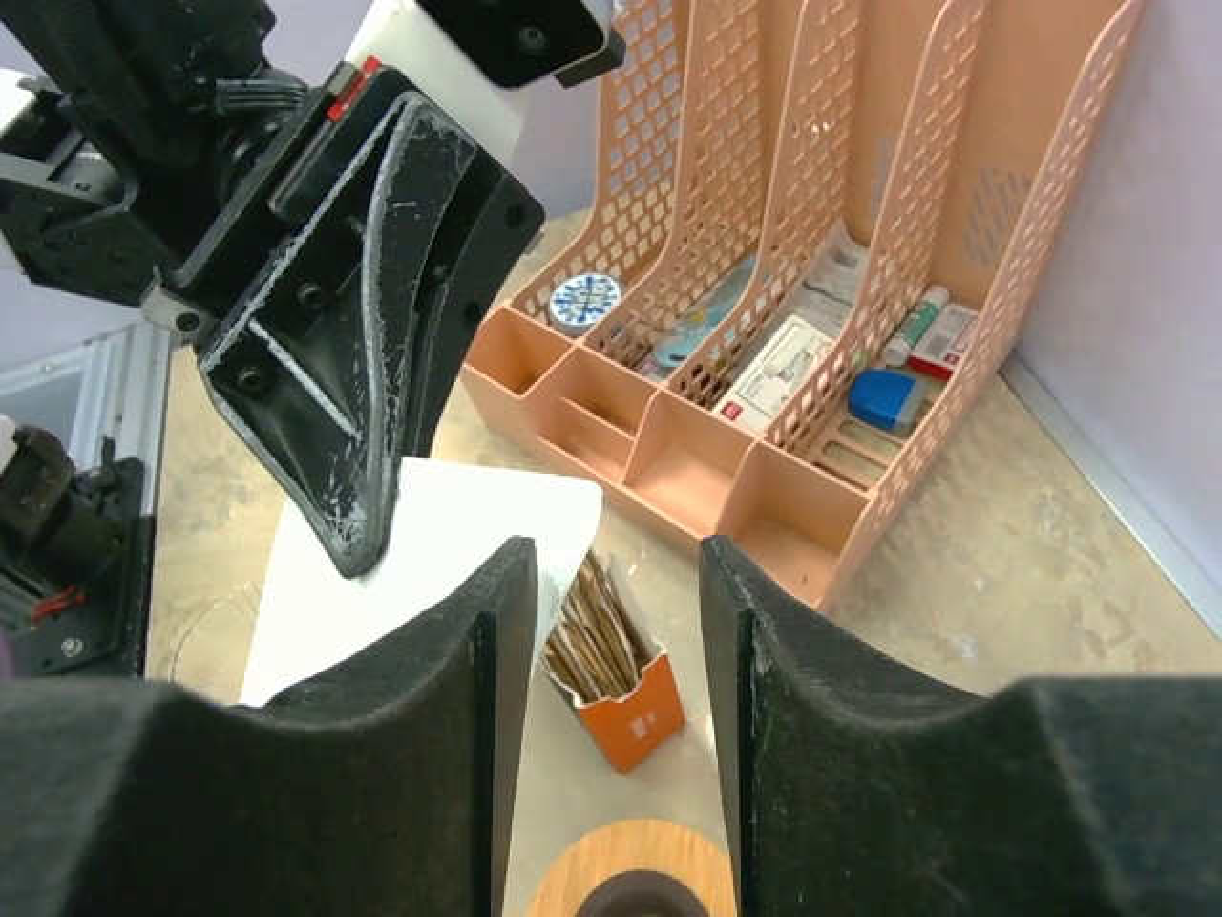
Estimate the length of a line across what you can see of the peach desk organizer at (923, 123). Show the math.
Actual size ≈ 35.2 cm
Edge pixels: (600, 133), (1020, 322)
Apparent size = sqrt((1020 - 600)^2 + (322 - 133)^2) = 461 px
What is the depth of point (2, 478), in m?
0.51
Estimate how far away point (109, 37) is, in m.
0.21
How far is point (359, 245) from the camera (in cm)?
20.8
